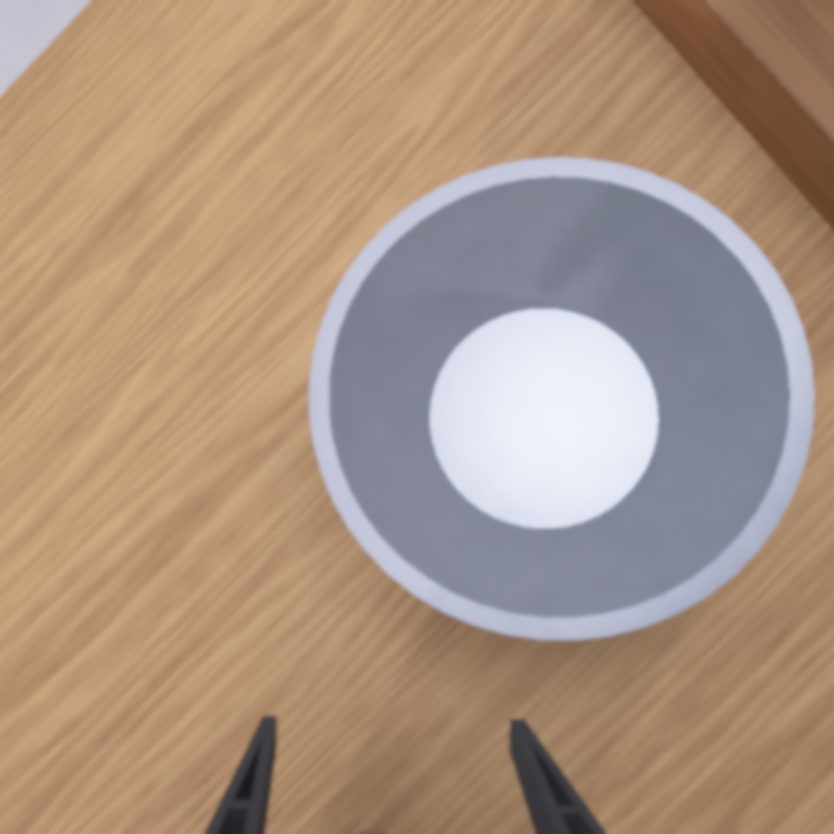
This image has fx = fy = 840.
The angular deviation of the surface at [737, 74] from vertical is 0°.
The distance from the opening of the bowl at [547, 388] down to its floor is 39 millimeters.
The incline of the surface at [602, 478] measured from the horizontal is 0°.
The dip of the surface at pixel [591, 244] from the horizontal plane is 62°.
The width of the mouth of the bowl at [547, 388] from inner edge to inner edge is 96 millimeters.
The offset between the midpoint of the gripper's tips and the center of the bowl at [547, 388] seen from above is 75 millimeters.
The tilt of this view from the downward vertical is 11°.
